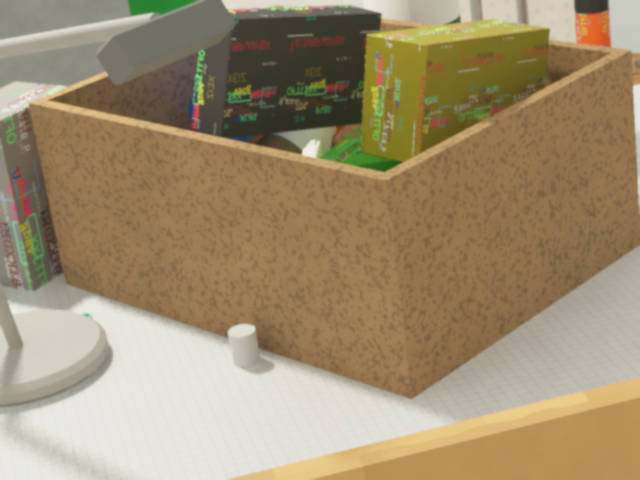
Of pixel [0, 76] and the box at [284, 71], the one nearer the lens is the box at [284, 71].
From pixel [72, 387] to pixel [519, 181] it is 1.2 feet.
Measured from the camera, the cap at [244, 345] is 4.0 feet away.
The image puts pixel [72, 387] at a depth of 4.0 feet.
